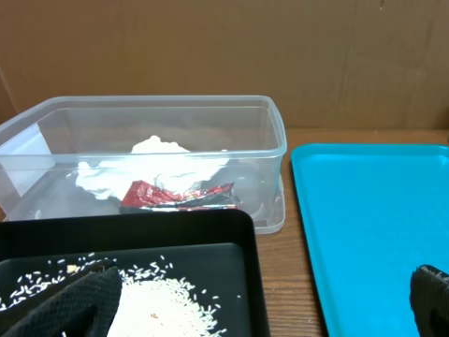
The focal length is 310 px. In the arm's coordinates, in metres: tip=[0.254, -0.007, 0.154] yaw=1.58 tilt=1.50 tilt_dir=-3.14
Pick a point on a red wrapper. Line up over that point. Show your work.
Red wrapper: at (169, 195)
Where the gripper would land: below the image
Error right in the image ~ -0.099 m
Error up in the image ~ 0.202 m
Image right, in the arm's axes = (cos(yaw), sin(yaw)) = (cos(1.58), sin(1.58)) = (-0.009, 1.000)
Image up, in the arm's axes = (-sin(yaw), cos(yaw)) = (-1.000, -0.009)
Move = error right * image right + error up * image up = -0.099 * (-0.009, 1.000) + 0.202 * (-1.000, -0.009) = (-0.201, -0.101) m
Target = tip + move = (0.254, -0.007) + (-0.201, -0.101) = (0.053, -0.108) m
Distance to move = sqrt((-0.201)**2 + (-0.101)**2) = 0.225 m
Lined up already (within 0.02 m)? 0.225 >= 0.02, so no
